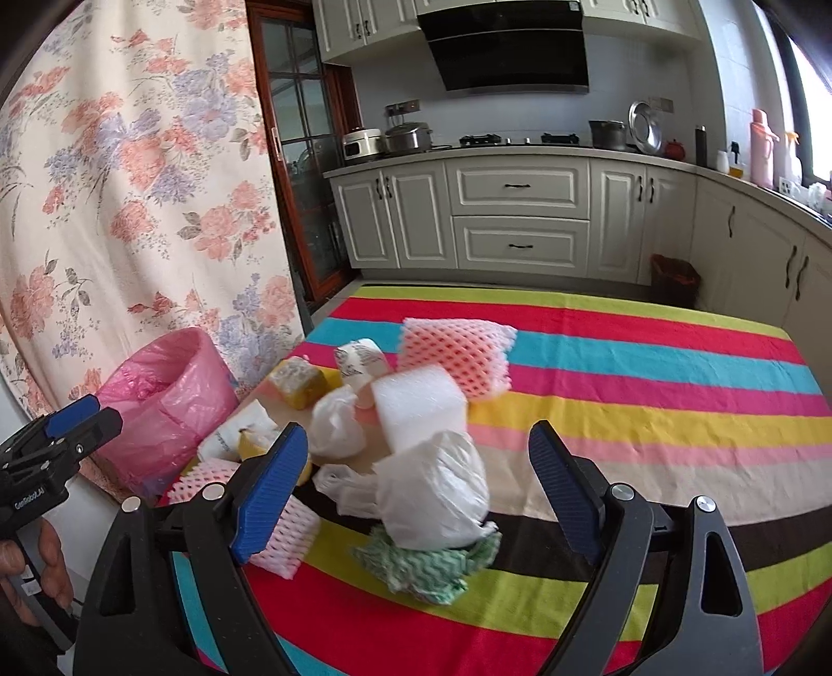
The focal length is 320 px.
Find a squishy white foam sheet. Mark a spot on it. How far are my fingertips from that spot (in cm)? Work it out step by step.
Where the fingertips would meet: pixel (420, 431), depth ≈ 12.9 cm
Squishy white foam sheet: pixel (420, 402), depth ≈ 22.9 cm
Forward = object depth − fingertip depth = 22.9 − 12.9 = 10.0 cm
Right of the fingertips ≈ 0.1 cm
Down from the fingertips ≈ 0.6 cm
Distance = √(forward² + right² + down²) = √(10.0² + 0.1² + 0.6²) = 10.0 cm
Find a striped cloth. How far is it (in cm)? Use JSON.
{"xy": [683, 404], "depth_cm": 24.1}
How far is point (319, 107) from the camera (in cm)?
178.2
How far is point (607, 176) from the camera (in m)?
1.182
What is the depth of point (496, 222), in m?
1.573
